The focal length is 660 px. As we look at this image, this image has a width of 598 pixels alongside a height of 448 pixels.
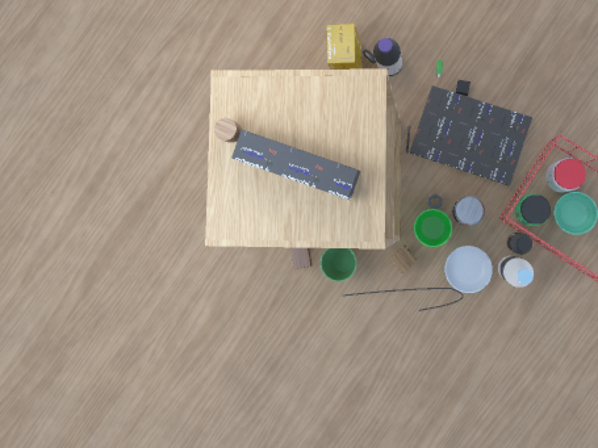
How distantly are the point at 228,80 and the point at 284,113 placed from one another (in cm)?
10.9

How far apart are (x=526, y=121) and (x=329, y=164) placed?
2.259 ft

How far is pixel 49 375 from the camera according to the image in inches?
67.97

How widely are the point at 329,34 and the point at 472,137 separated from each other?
1.337 ft

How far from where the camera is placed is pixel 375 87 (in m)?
1.028

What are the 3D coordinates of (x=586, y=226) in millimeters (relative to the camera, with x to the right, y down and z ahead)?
(655, 8, 1458)

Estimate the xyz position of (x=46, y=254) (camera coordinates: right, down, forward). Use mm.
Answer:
(-623, 71, 1730)

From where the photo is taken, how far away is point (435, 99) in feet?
4.978

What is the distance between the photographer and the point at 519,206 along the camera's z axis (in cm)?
142.7

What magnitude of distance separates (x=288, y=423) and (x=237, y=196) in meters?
0.747

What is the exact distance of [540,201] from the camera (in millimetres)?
1401

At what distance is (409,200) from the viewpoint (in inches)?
61.17

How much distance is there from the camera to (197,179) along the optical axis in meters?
1.655

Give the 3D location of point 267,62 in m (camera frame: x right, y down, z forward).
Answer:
(-0.079, -0.399, 1.621)

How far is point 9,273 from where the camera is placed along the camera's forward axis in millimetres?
1748

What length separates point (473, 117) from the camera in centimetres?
150.0
